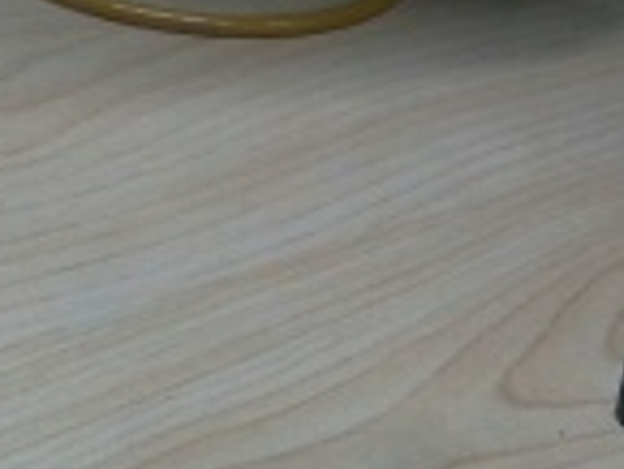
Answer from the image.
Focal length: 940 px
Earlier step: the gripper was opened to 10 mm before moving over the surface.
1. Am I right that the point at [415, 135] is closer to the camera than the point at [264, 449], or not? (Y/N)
N
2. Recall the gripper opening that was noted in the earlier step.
10 mm
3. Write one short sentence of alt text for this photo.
A pale wood-grain surface with a curved, golden-brown rim at the top edge and a small dark object partly visible at the right.
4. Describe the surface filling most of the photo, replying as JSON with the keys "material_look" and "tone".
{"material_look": "wood grain", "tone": "pale greyish beige"}
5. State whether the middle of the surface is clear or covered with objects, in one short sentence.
The middle of the surface is clear.
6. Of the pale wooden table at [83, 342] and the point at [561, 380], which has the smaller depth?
pale wooden table at [83, 342]
